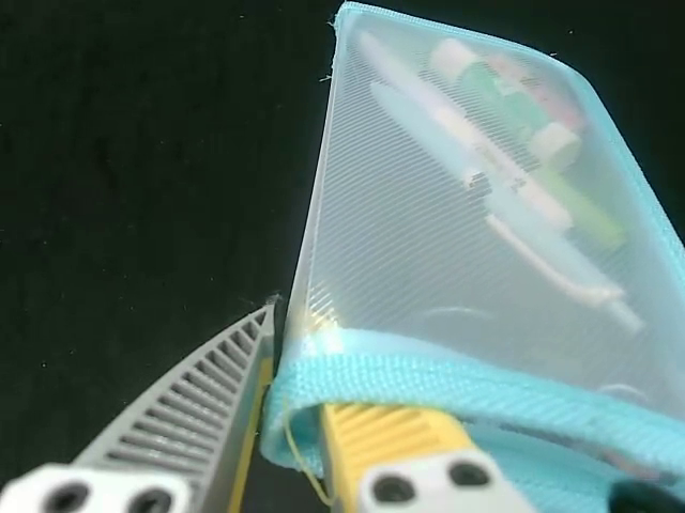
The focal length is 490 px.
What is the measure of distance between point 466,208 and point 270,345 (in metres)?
0.116

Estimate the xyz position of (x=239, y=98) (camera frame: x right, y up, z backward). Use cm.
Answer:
(-4.7, 7.8, -25.0)

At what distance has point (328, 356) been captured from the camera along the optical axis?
10.7 centimetres

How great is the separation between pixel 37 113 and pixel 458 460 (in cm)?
26.6

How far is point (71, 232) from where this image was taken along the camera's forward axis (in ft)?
0.810

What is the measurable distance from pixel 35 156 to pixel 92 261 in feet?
0.206

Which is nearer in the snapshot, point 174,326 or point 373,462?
point 373,462

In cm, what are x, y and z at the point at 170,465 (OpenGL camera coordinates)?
(-2.8, -3.7, -8.5)

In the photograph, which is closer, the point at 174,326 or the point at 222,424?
the point at 222,424

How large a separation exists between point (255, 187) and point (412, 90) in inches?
3.60

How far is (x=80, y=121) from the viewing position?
0.251 meters

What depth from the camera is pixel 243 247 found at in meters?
0.246

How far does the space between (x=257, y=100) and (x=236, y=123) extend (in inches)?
0.63

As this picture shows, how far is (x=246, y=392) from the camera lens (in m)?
0.106

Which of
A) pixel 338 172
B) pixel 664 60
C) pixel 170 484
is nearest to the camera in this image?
pixel 170 484

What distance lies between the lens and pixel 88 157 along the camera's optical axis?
249 millimetres

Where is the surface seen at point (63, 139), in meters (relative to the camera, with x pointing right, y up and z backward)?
(-0.137, 0.057, -0.250)

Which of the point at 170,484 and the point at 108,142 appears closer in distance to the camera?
the point at 170,484

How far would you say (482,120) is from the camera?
0.775 feet

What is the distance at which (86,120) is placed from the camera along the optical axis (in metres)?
0.250

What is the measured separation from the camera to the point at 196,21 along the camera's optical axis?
0.253 metres

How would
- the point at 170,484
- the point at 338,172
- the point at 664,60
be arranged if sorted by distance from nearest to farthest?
the point at 170,484 → the point at 338,172 → the point at 664,60

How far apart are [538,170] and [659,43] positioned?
0.389ft
